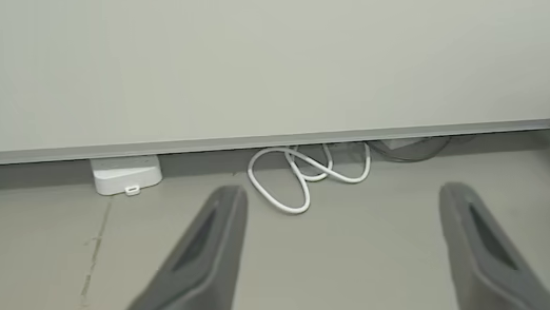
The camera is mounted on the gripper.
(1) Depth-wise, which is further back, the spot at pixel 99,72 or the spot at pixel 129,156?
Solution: The spot at pixel 129,156
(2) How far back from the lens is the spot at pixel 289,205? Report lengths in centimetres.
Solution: 77 centimeters
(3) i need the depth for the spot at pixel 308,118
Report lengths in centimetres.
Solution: 77 centimeters
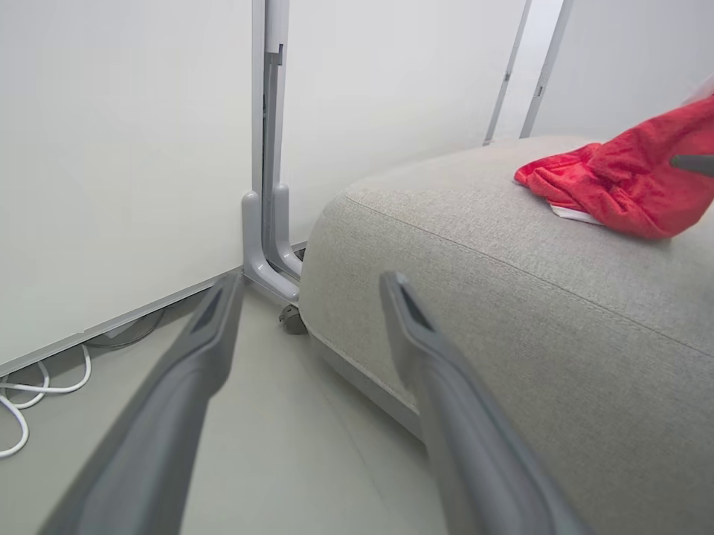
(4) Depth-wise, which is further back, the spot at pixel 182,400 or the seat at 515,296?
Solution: The seat at 515,296
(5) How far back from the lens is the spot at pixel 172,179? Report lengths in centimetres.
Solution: 56 centimeters
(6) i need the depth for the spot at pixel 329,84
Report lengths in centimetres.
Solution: 74 centimeters
